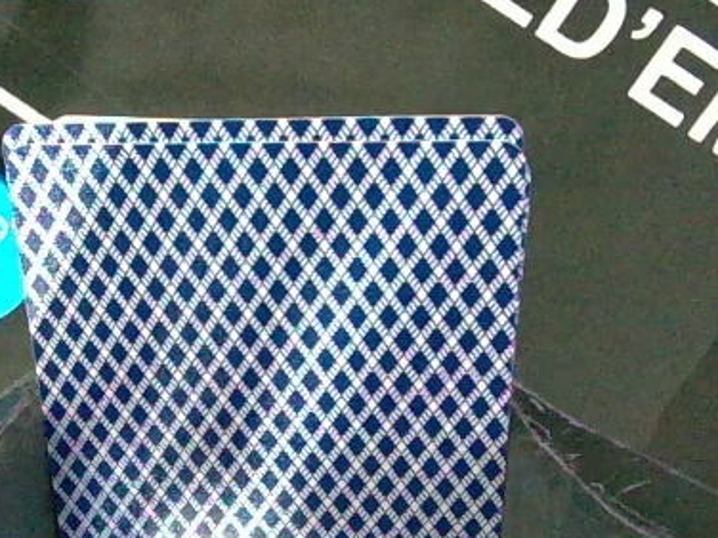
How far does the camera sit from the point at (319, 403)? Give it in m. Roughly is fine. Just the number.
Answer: 0.11
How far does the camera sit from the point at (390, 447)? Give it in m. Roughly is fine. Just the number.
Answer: 0.11
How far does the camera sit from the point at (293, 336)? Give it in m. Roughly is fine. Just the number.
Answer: 0.10
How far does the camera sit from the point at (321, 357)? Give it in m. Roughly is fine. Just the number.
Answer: 0.10
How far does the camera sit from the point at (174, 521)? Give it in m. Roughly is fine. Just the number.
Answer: 0.11
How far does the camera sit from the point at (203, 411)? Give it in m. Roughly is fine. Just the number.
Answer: 0.11
